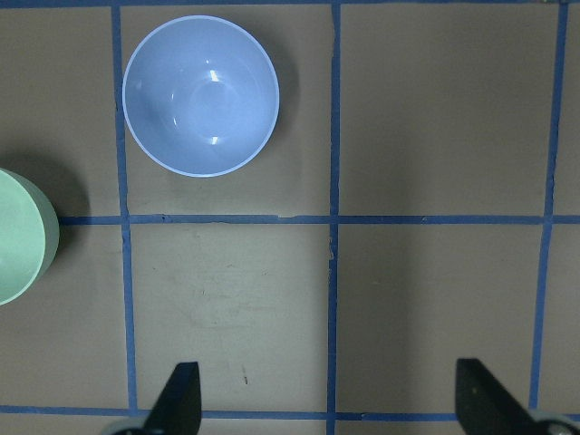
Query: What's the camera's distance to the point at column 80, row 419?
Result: 0.521 meters
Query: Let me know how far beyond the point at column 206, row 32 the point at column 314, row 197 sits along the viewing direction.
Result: 0.067 meters
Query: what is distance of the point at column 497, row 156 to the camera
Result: 0.463 meters
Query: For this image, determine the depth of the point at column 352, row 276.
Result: 0.491 meters
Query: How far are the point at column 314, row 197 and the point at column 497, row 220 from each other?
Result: 0.208 meters
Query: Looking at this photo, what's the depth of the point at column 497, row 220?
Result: 0.476 meters
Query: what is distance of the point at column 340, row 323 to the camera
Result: 0.500 meters
